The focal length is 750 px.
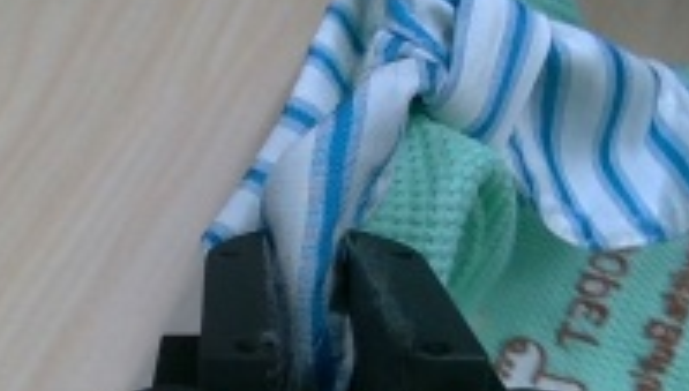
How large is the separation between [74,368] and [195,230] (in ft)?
0.17

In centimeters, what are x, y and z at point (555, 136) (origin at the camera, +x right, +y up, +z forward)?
(3.4, 0.9, 13.0)

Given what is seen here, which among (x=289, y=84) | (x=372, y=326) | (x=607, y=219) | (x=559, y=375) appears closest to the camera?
(x=372, y=326)

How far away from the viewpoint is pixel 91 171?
8.86 inches

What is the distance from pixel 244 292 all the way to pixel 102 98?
0.572ft

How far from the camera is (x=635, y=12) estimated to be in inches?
10.24

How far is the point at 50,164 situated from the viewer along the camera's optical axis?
0.745 feet

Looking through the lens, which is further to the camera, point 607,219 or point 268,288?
point 607,219

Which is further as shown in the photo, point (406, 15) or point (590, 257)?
point (590, 257)

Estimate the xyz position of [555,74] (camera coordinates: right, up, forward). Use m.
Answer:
(0.031, 0.018, 0.120)

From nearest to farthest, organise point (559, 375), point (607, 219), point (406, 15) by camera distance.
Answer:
point (406, 15) < point (607, 219) < point (559, 375)

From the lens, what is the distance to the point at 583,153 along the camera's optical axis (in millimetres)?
134

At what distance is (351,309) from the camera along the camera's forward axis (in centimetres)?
9.9

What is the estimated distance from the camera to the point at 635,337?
19.1 cm

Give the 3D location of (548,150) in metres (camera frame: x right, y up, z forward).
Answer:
(0.033, 0.007, 0.131)

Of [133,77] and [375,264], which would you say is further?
[133,77]

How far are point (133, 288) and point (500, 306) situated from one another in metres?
0.10

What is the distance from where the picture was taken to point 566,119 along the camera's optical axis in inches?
5.06

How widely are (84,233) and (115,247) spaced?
1.1 centimetres

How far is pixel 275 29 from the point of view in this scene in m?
0.26

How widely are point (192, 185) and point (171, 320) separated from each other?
1.78 inches

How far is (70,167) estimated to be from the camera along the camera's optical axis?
226mm

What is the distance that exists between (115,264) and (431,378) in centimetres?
14.9
